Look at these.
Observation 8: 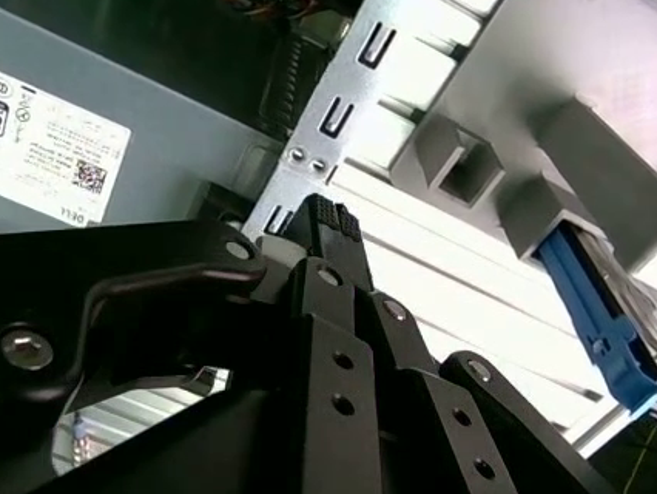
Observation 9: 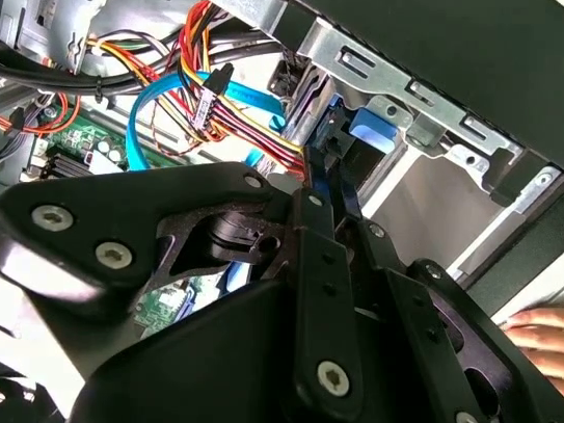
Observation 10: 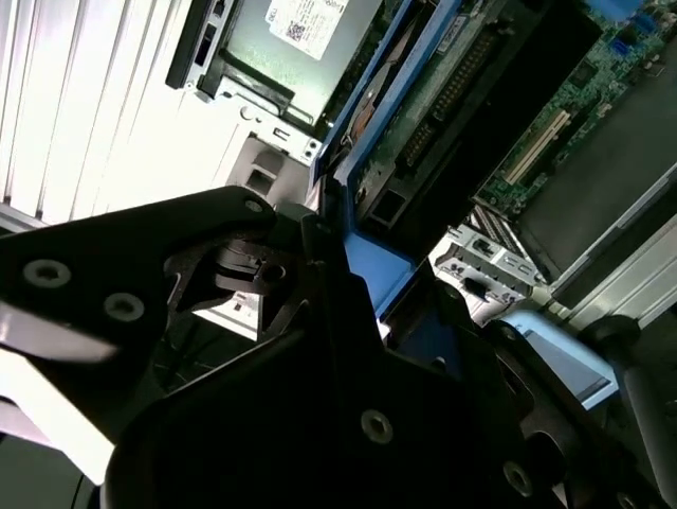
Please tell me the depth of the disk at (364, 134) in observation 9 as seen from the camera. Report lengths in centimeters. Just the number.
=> 14.5
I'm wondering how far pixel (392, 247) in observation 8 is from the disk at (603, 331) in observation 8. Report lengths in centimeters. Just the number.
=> 14.9
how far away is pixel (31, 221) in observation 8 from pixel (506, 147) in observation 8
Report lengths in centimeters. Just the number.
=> 25.8
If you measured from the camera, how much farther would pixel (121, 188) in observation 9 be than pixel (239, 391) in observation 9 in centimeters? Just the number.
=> 2.2
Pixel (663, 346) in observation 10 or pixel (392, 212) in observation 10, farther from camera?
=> pixel (663, 346) in observation 10
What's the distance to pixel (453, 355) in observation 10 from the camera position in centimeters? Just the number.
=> 9.8
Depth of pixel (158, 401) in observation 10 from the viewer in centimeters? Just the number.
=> 6.4
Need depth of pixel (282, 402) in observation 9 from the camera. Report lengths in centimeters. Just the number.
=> 6.5
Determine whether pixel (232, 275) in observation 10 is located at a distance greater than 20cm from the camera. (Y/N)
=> N
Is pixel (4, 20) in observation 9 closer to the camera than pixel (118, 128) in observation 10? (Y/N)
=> Y
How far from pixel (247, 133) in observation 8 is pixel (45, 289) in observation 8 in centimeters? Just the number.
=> 12.0
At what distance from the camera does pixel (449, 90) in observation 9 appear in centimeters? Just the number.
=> 12.4
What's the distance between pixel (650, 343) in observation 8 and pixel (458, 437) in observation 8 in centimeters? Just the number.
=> 20.8
